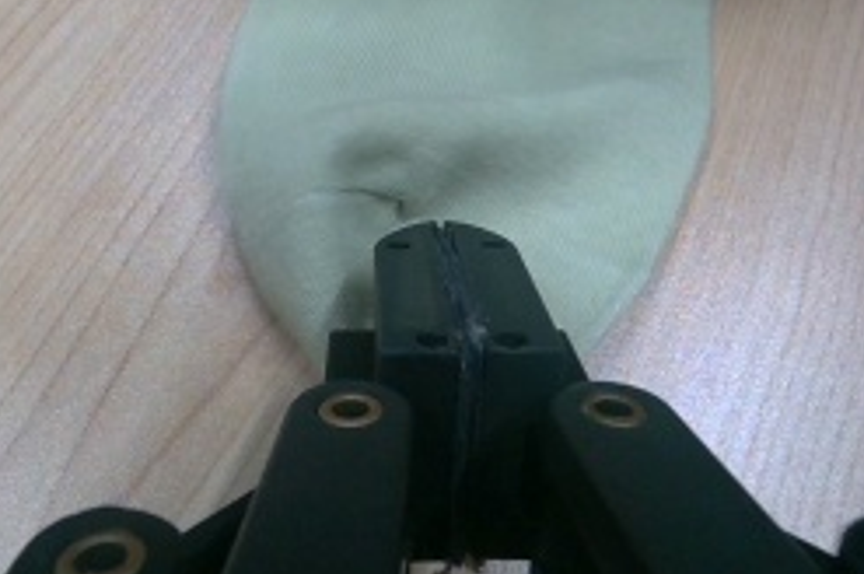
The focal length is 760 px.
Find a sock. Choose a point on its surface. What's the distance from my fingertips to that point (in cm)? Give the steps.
Where the fingertips would meet: at (432, 317), depth ≈ 11.4 cm
Sock: at (473, 75), depth ≈ 12.1 cm
Ahead = object depth - fingertip depth = 12.1 - 11.4 = 0.7 cm
Right of the fingertips ≈ 0.7 cm
Down from the fingertips ≈ -3.8 cm
Distance = sqrt(ahead^2 + right^2 + down^2) = sqrt(0.7^2 + 0.7^2 + (-3.8)^2) = 3.9 cm
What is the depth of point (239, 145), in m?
0.117
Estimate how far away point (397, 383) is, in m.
0.076
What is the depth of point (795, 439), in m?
0.107
